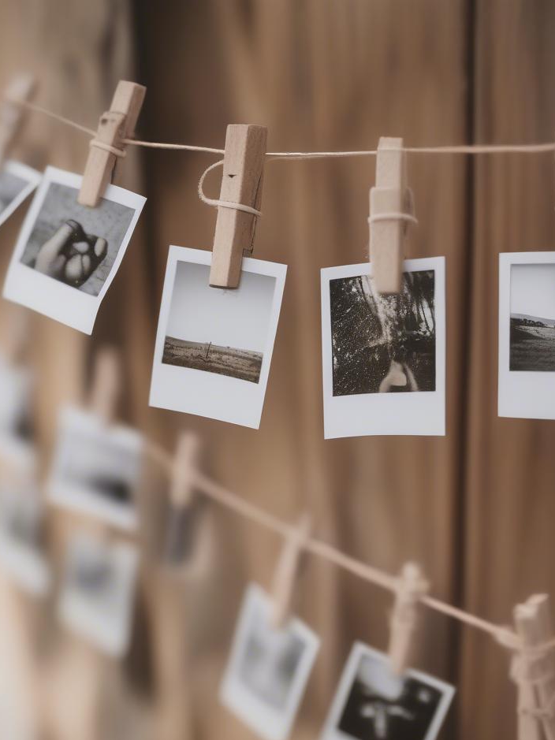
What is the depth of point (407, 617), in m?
0.696
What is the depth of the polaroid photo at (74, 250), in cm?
63.2
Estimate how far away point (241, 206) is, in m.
0.568
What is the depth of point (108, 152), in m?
0.609
